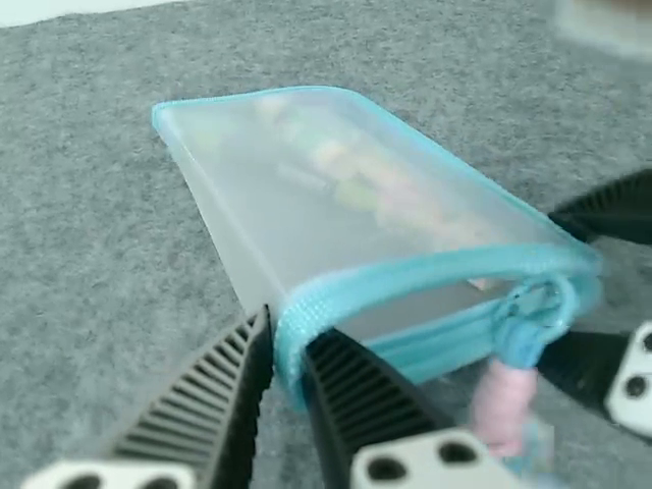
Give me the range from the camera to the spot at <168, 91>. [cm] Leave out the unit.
31.2
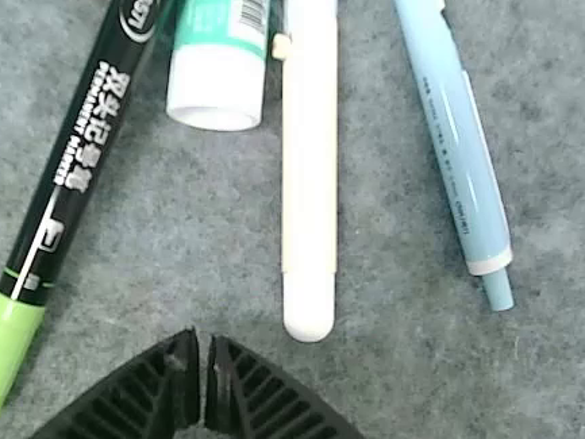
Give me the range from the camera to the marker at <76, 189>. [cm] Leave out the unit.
11.3
